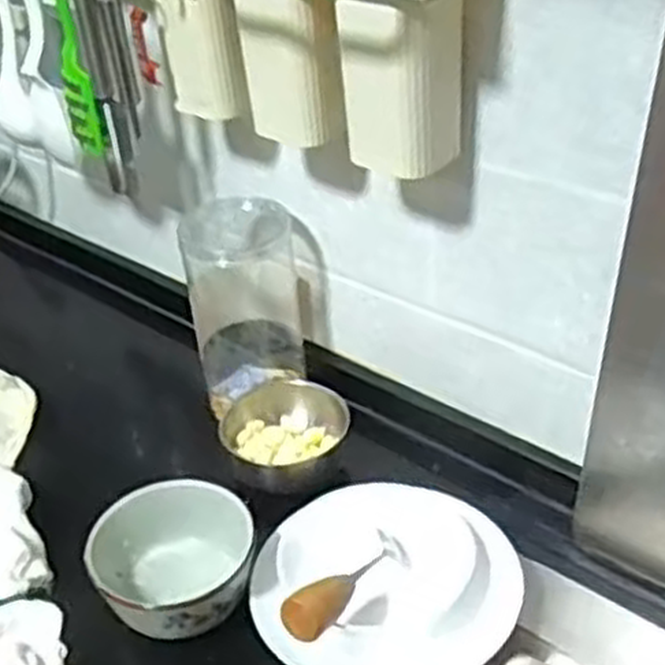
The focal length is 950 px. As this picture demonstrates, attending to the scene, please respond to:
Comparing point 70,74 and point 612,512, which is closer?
point 612,512

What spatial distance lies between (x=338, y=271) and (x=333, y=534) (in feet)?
0.825

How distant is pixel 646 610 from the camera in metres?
0.709

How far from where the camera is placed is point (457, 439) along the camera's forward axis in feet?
2.790

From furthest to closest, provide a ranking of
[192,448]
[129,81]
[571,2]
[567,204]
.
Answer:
[192,448]
[129,81]
[567,204]
[571,2]

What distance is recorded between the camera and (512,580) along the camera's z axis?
678 millimetres

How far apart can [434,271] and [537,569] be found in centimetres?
25.2

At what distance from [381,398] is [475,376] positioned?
10.9 centimetres

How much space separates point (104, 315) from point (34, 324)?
12.6 centimetres

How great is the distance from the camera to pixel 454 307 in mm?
785

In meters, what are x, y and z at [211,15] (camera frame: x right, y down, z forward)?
(-0.090, -0.233, 0.702)

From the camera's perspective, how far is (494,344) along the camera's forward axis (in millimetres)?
778

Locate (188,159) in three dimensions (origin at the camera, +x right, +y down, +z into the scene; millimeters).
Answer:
(-139, -166, 910)

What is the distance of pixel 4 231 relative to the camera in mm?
1133

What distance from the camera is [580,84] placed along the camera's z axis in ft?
2.031

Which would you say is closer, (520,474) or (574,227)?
(574,227)

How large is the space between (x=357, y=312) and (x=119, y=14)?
0.324 metres

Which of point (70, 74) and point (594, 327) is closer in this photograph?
point (594, 327)

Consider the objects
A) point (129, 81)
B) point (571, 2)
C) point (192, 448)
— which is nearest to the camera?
point (571, 2)

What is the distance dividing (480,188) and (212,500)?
1.025 ft

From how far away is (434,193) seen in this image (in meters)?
0.734

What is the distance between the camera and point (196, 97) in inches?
30.59

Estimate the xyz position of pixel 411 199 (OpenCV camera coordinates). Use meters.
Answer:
(0.062, -0.105, 0.753)
